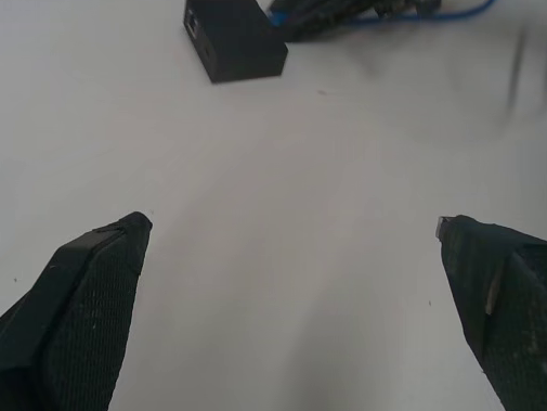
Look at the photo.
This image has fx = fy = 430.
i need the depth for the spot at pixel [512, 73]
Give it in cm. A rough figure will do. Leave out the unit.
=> 30
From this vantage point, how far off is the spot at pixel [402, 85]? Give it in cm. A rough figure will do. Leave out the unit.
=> 27
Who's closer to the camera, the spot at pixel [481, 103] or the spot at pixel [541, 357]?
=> spot at pixel [541, 357]
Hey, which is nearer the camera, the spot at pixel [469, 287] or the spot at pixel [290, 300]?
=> spot at pixel [469, 287]
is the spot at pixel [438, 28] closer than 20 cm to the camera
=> No.
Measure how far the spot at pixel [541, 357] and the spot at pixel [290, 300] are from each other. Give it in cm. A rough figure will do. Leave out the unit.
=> 11
